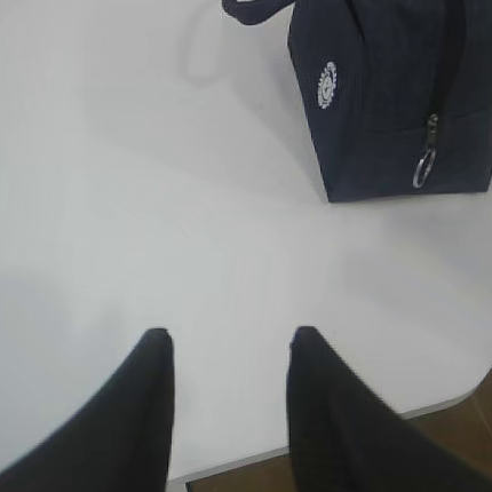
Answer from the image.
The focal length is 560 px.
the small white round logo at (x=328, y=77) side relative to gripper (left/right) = right
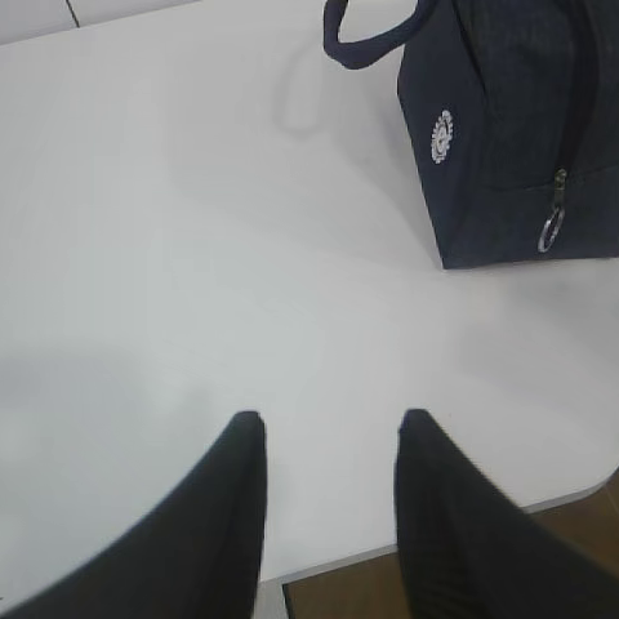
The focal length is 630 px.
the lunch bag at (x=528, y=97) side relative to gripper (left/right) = right
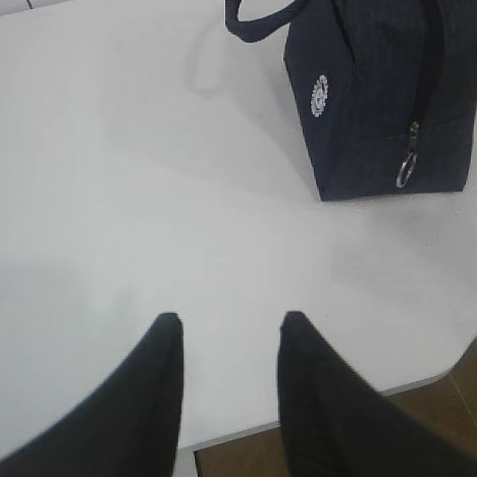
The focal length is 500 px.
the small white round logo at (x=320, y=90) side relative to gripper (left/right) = right
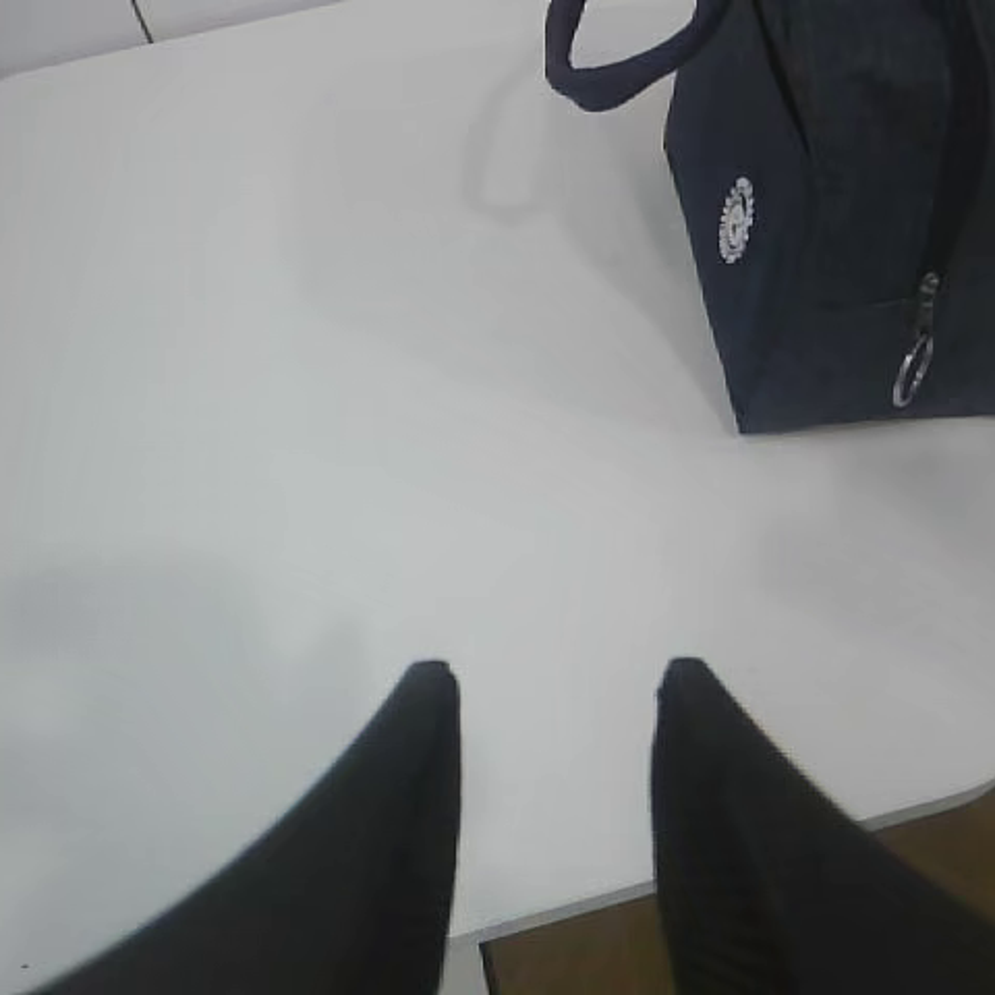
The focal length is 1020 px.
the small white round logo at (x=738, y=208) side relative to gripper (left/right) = right
